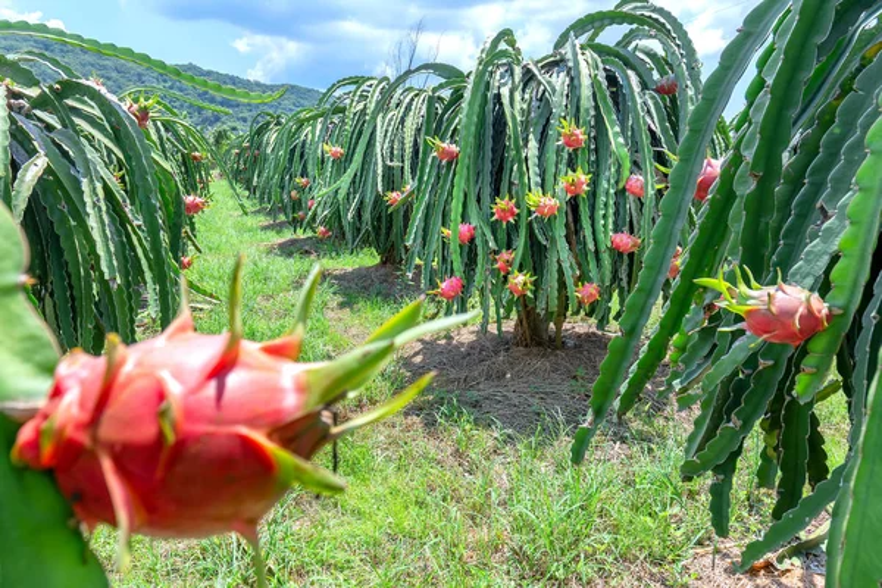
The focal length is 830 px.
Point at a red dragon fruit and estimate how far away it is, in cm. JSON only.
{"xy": [772, 307], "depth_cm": 89.4}
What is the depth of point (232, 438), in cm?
49.7
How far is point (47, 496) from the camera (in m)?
0.518
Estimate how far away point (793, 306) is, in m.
0.895
